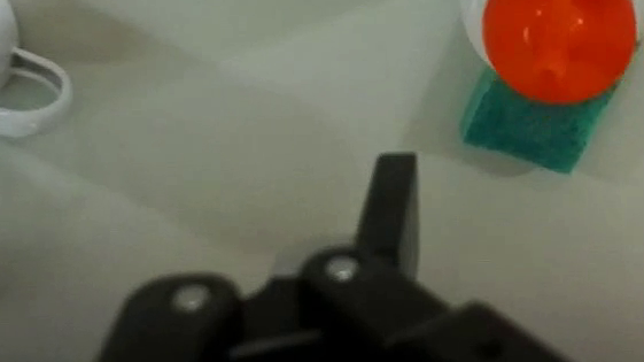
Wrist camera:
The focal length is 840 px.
Q1. How far is point (251, 53) from me, looking through this camera (inches)?
A1. 16.6 inches.

Q2. How far is point (78, 58) from me, looking through this camera (inches)?
A2. 17.1 inches.

Q3. How far is point (153, 171) from me, looking through this camera (inches)?
A3. 18.4 inches.

Q4. How far is point (180, 291) from me, looking through this camera (inches)?
A4. 4.5 inches.

Q5. How far is point (528, 355) from me, looking through this camera (inches)?
A5. 3.6 inches.

Q6. How far is point (621, 269) from me, looking through this camera (inches)?
A6. 18.8 inches.

Q7. From where this photo was taken, how far away is point (580, 17) (inches)?
A7. 8.5 inches.

